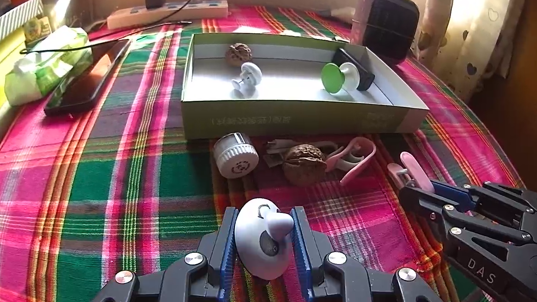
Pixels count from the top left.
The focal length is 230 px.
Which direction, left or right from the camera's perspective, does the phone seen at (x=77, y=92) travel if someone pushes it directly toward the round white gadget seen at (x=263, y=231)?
right
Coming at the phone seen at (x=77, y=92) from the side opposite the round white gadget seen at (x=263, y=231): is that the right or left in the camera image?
left
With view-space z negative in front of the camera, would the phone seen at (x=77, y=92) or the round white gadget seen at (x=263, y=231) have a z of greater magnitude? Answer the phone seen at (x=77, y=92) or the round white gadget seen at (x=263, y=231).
the phone
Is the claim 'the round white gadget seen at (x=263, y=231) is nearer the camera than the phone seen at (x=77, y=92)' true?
yes
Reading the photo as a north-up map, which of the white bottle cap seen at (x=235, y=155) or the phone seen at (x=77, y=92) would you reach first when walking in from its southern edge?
the white bottle cap
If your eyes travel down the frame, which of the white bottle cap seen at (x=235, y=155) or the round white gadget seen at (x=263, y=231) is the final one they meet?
the round white gadget
